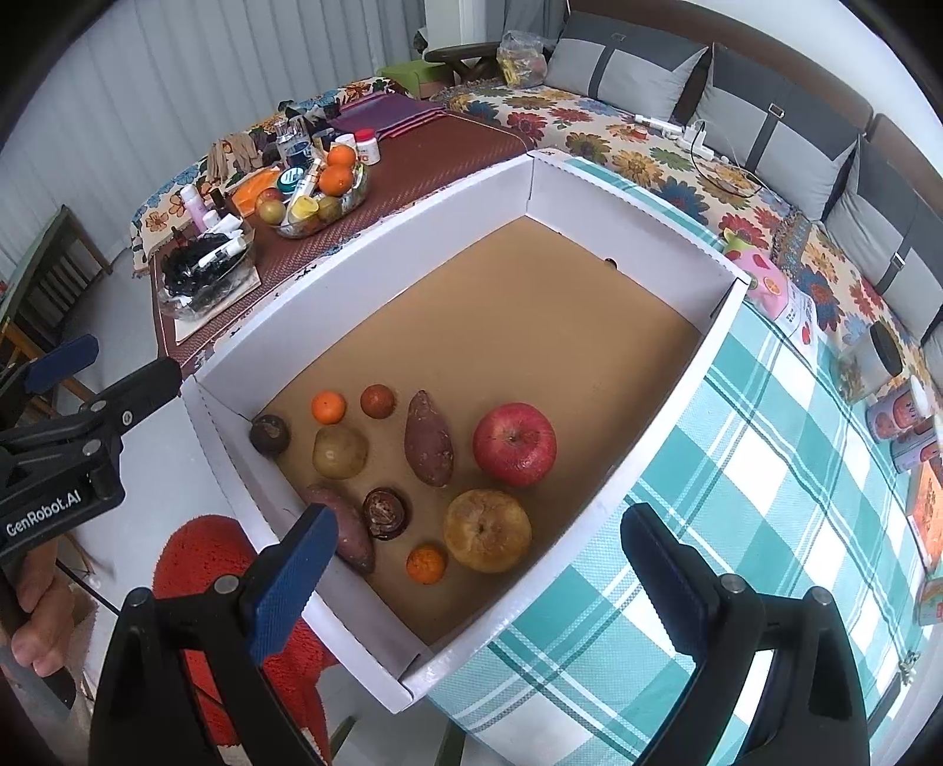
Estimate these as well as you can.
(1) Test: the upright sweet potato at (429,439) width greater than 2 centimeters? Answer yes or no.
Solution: Yes
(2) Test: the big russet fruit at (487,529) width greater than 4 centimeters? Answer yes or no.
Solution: Yes
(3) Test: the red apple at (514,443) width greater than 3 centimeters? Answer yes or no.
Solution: Yes
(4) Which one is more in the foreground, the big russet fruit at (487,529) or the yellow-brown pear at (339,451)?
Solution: The big russet fruit
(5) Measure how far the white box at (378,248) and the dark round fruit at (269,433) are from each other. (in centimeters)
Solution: 20.2 centimeters
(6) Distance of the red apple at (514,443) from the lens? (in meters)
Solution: 0.261 meters
